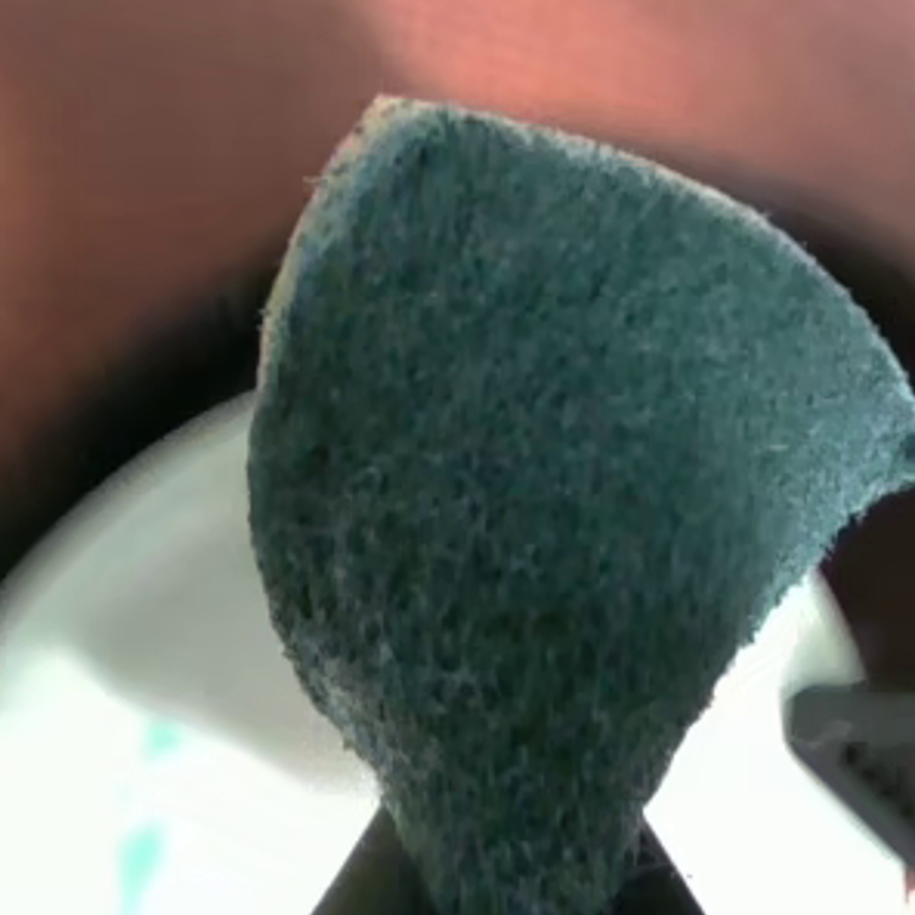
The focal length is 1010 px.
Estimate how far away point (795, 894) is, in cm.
21.8
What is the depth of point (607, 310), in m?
0.07
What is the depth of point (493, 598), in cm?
7.1
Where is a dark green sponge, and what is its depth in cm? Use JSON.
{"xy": [585, 412], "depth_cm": 7.2}
